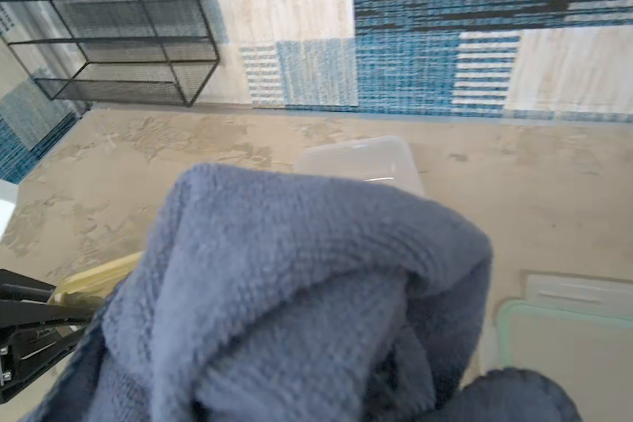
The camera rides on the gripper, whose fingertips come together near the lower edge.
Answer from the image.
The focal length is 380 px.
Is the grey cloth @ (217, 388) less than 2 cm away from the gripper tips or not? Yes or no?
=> no
